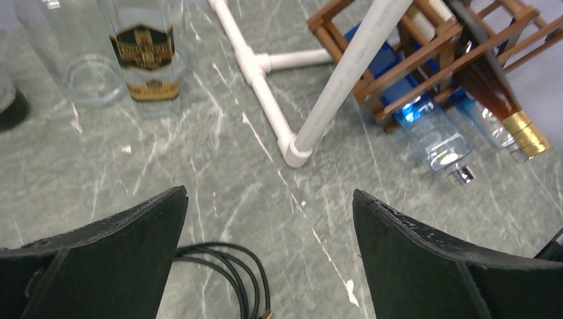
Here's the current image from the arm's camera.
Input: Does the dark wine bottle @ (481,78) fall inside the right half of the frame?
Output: yes
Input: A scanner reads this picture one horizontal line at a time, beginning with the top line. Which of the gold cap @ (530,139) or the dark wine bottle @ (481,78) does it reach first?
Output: the dark wine bottle
